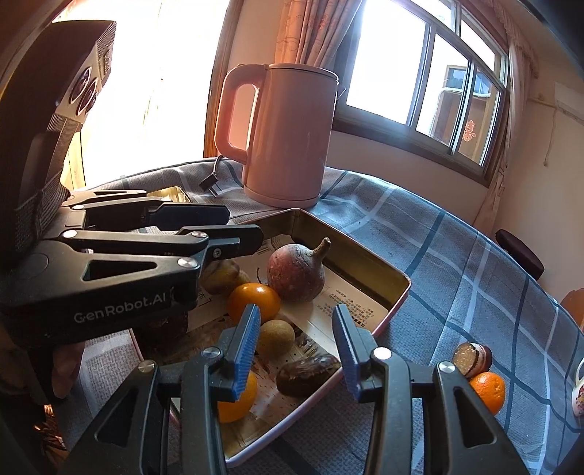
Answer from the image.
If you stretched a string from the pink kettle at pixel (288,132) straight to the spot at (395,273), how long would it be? about 24.7 cm
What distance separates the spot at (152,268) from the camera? about 6.1 cm
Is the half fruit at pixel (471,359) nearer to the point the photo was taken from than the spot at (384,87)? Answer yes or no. yes
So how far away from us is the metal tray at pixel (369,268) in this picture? about 20.8 cm
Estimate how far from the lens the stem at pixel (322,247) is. about 17.9 cm
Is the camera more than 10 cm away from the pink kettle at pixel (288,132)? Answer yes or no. yes
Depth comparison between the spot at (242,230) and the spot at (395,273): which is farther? the spot at (395,273)
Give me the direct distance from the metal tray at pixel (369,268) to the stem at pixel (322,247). about 6.0 cm
